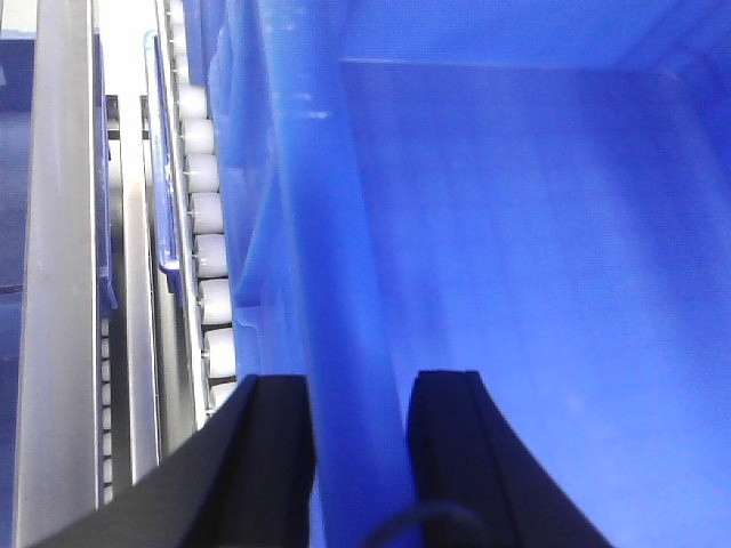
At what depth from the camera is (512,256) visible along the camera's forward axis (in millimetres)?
302

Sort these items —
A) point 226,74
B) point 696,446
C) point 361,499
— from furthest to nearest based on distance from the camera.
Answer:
point 696,446 → point 226,74 → point 361,499

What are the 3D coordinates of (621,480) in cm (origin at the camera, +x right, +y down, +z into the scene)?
(12.9, 11.1, 27.2)

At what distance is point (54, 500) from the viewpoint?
26.6 centimetres

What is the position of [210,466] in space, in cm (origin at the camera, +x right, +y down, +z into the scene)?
(-2.0, 3.0, 7.9)

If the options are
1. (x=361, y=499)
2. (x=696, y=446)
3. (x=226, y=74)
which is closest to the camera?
(x=361, y=499)

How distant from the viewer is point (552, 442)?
269 mm

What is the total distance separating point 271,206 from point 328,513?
10.8 cm

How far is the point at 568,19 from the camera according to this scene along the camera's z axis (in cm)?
34.0

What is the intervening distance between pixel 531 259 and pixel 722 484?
15.3 cm

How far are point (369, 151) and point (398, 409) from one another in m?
0.23

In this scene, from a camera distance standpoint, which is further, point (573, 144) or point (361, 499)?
point (573, 144)

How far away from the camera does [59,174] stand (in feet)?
1.18

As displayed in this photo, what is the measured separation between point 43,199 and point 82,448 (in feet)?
0.52

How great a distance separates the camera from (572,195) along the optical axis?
12.61 inches

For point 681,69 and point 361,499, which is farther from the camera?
point 681,69

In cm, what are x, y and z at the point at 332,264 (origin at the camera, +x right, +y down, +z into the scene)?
(-0.4, 0.3, 10.7)

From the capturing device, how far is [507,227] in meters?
0.31

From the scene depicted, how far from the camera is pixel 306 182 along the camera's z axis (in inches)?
4.41

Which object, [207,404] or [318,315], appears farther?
[207,404]

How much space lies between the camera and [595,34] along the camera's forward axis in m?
0.35

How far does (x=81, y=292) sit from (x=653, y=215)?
0.34 m

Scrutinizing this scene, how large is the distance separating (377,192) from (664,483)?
20.9 centimetres
